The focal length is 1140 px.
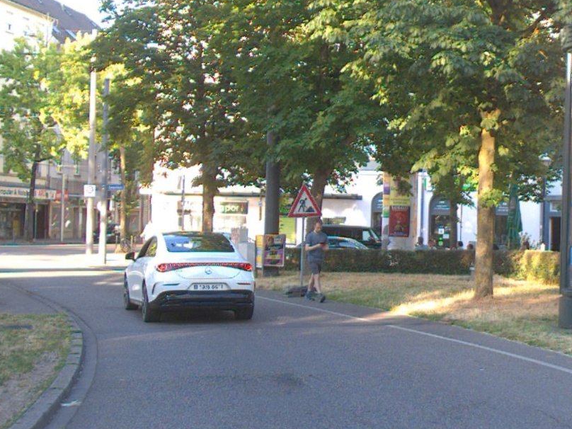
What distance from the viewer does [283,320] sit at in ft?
65.1

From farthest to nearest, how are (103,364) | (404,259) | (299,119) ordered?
(404,259) → (299,119) → (103,364)

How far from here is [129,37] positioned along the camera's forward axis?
3701 cm

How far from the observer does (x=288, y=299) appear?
25.9m

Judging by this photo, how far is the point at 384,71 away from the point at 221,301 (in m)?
5.75

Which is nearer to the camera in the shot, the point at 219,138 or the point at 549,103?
the point at 549,103

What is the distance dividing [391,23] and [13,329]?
310 inches

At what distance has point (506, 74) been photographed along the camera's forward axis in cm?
1863

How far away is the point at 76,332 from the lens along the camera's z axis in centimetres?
1710

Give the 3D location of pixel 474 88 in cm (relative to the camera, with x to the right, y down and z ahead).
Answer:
(352, -226, 2121)

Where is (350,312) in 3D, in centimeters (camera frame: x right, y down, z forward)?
(122, 176, 2150)

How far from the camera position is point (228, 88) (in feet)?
118

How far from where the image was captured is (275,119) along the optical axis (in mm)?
30395

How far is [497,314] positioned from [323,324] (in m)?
2.89

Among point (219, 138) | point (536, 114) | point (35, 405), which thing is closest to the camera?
point (35, 405)

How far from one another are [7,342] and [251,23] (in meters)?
18.5

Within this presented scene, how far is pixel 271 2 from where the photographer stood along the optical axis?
30.9 meters

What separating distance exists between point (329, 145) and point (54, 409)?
767 inches

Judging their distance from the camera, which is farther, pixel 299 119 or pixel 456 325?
pixel 299 119

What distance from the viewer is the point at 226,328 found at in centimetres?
1837

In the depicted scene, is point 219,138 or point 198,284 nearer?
point 198,284

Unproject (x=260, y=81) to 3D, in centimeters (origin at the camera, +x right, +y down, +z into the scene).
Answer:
(-67, -345, 3164)

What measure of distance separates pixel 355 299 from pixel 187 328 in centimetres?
685
